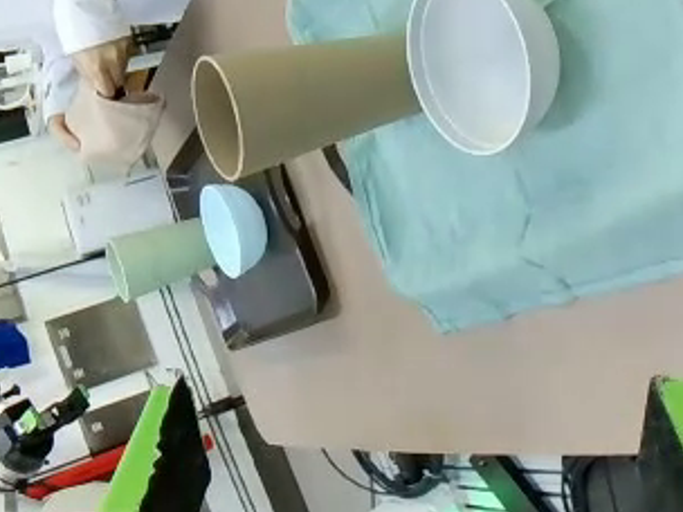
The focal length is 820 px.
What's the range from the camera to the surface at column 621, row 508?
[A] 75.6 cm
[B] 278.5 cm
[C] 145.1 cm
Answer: A
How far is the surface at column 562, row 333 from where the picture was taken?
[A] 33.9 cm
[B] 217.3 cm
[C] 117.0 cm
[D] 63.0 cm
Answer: D
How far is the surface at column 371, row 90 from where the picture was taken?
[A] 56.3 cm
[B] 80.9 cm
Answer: A
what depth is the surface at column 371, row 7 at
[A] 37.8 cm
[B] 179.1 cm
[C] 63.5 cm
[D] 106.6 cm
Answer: C
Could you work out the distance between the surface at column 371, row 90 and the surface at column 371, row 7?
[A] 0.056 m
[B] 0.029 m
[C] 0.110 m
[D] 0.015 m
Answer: C
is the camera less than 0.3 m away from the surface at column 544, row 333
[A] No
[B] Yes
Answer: A
